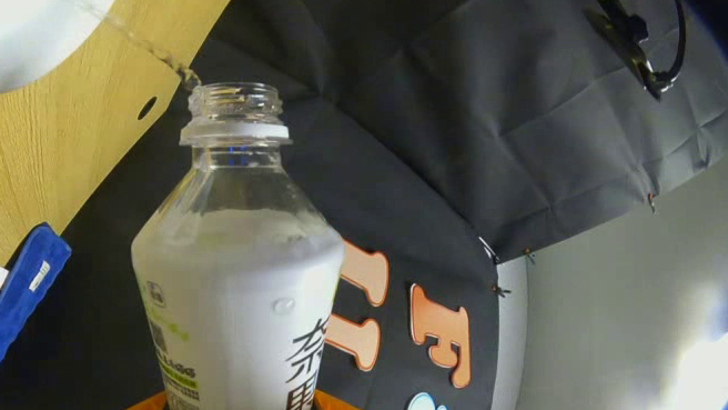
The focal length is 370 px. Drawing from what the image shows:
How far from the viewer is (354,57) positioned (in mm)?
856

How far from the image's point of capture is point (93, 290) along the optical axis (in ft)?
1.401

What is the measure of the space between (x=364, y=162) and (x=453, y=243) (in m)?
0.456

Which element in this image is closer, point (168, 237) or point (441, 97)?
point (168, 237)

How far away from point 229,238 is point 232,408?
2.18 inches

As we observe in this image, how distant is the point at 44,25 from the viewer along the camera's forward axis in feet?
0.258

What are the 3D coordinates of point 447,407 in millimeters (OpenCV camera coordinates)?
(300, 631, 876)

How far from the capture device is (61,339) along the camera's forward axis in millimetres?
350

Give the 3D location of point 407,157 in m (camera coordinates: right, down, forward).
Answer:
(0.137, -0.160, 1.066)

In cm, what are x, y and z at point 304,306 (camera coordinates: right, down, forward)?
(-1.4, 2.8, 8.3)

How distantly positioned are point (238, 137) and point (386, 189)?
886 mm

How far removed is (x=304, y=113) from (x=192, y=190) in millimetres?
809

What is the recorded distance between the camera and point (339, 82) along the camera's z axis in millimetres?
883

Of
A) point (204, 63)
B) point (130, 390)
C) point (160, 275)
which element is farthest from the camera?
point (204, 63)

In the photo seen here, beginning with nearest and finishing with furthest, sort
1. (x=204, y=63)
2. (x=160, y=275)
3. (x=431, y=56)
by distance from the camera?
(x=160, y=275) < (x=204, y=63) < (x=431, y=56)

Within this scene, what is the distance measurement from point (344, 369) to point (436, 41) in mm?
952

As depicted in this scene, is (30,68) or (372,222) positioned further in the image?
(372,222)

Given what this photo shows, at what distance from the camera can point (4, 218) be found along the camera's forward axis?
0.216 metres

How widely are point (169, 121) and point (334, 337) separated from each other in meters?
0.599

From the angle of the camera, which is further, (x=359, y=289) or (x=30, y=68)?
(x=359, y=289)

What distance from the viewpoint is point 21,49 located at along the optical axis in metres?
0.073

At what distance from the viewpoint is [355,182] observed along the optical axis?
89.0 cm

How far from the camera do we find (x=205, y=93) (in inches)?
3.37
